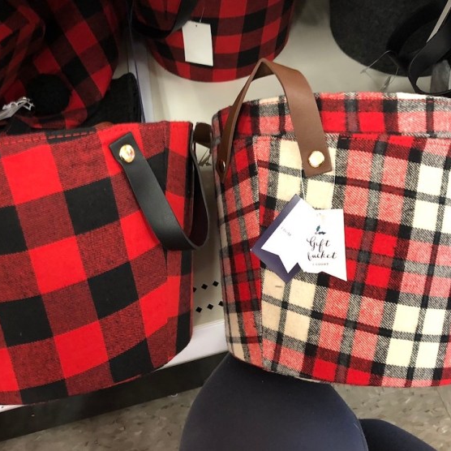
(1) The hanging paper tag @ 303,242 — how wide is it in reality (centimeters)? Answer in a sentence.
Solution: To fit around the hanging paper tag @ 303,242, the fingers should spread 5.6 cm.
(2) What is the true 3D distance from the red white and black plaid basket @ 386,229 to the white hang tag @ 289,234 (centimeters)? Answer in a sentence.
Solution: A string stretched from the red white and black plaid basket @ 386,229 to the white hang tag @ 289,234 would measure 6.9 cm.
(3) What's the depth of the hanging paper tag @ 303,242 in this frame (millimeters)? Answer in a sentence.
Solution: The hanging paper tag @ 303,242 has a depth from the camera of 492 mm.
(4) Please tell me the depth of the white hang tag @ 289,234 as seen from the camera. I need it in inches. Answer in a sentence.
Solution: The white hang tag @ 289,234 is at a depth of 19.3 in.
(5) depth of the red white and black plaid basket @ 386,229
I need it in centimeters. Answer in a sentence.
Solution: The distance from the camera to the red white and black plaid basket @ 386,229 is 48.4 cm.
